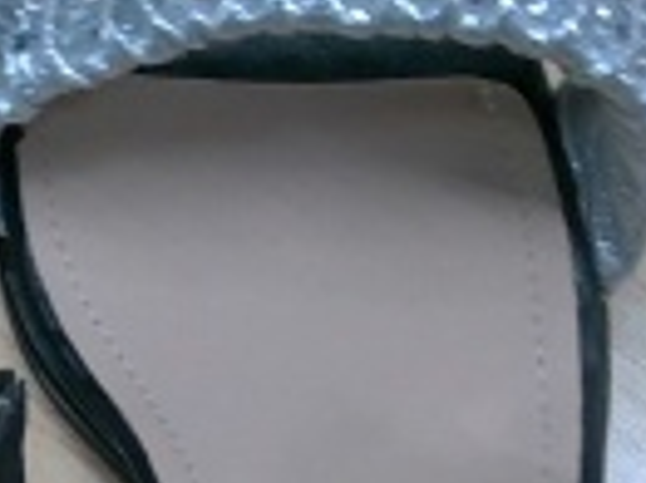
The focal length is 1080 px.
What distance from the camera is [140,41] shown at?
0.13 m

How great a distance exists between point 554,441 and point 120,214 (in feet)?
0.22

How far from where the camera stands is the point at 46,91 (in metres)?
0.14

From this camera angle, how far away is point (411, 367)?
0.14 metres

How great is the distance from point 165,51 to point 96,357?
0.137 feet

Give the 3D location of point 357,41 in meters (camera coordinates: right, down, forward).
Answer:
(0.005, -0.028, 0.159)

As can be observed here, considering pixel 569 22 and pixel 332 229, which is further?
pixel 332 229

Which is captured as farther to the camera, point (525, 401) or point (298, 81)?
point (298, 81)

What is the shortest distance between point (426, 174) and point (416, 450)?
0.130ft

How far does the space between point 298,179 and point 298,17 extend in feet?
0.10

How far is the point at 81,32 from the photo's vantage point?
13.5 centimetres

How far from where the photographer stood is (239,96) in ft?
0.52

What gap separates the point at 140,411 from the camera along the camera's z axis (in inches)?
5.47

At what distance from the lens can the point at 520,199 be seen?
0.488 ft

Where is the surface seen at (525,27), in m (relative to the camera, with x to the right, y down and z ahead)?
(0.022, -0.024, 0.125)

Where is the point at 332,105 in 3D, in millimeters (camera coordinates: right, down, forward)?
(1, -19, 156)

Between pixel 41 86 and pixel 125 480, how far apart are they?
0.183 feet

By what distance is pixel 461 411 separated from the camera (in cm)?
13.4

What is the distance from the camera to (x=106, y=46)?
13.2 cm

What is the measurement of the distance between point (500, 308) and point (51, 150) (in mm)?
67
